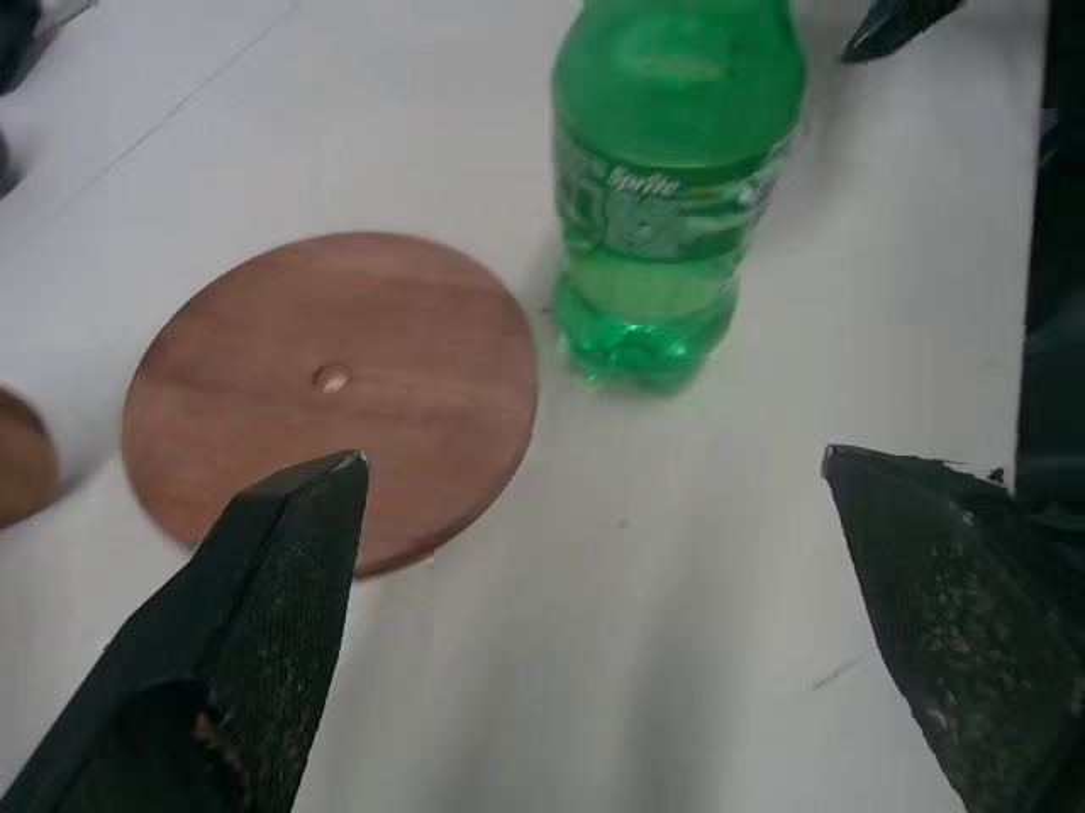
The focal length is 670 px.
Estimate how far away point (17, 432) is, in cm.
18.9
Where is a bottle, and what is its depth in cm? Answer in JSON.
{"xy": [675, 92], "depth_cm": 14.6}
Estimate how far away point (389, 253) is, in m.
0.260
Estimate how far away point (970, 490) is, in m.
0.074
